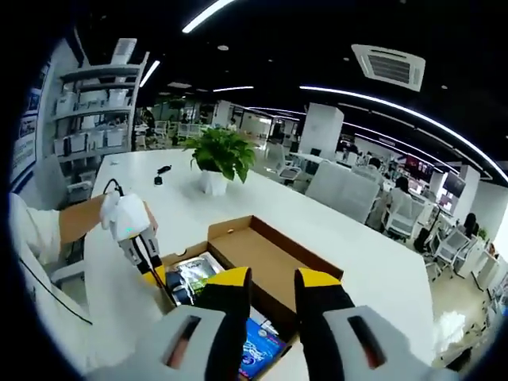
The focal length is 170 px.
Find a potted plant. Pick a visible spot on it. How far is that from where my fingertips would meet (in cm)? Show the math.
Where the fingertips would meet: pixel (281, 261), depth ≈ 12.8 cm
Potted plant: pixel (223, 154), depth ≈ 71.1 cm
Ahead = object depth - fingertip depth = 71.1 - 12.8 = 58.3 cm
Right of the fingertips ≈ -20.8 cm
Down from the fingertips ≈ -22.9 cm
Straight-line distance = √(ahead² + right² + down²) = √(58.3² + (-20.8)² + (-22.9)²) = 66.0 cm
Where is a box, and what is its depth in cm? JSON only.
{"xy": [244, 241], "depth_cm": 41.7}
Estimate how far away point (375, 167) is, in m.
2.164
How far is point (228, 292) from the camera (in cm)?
7.2
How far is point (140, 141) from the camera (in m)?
3.707
